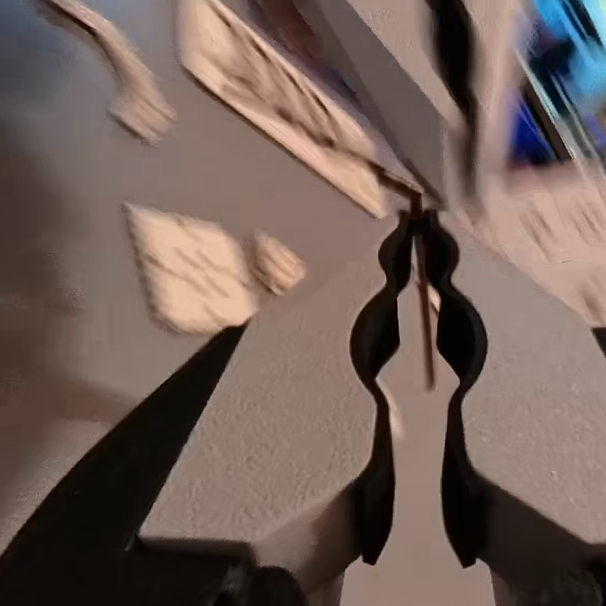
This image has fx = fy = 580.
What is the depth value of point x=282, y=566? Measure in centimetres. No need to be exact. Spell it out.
seven centimetres
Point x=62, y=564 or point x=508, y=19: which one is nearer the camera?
point x=62, y=564
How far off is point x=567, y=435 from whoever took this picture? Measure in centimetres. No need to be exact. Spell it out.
seven centimetres
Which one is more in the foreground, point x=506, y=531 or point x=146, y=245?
point x=506, y=531
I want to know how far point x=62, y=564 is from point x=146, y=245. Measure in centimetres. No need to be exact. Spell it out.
seventeen centimetres
